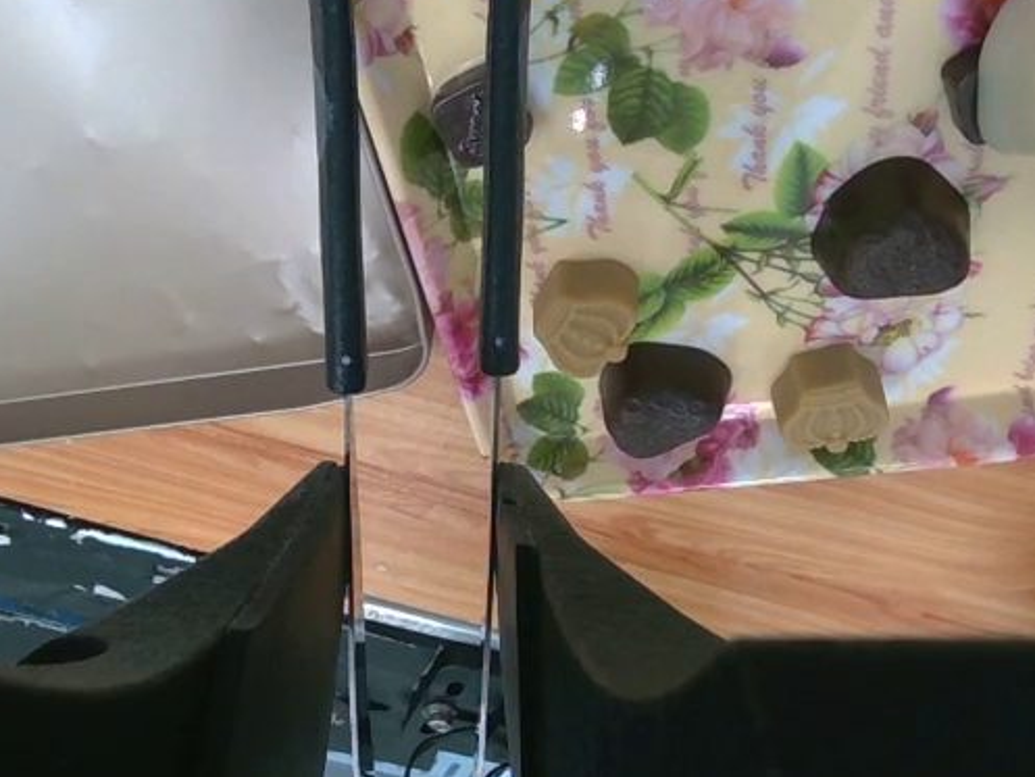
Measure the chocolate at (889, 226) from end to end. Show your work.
Actual size ≈ 2.9 cm
Endpoints: (884, 162), (895, 297)
Size in pixels = √((895 - 884)² + (297 - 162)²) = 135 px
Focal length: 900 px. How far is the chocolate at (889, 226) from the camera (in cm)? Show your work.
Depth = focal length · actual size / size in pixels = 900 · 2.9 / 135 = 19.3 cm
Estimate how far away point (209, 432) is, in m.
0.273
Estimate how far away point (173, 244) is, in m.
0.223
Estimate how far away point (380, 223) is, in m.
0.214
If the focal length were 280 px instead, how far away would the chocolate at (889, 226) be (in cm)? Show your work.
Depth = focal length · actual size / size in pixels = 280 · 2.9 / 135 = 6.0 cm
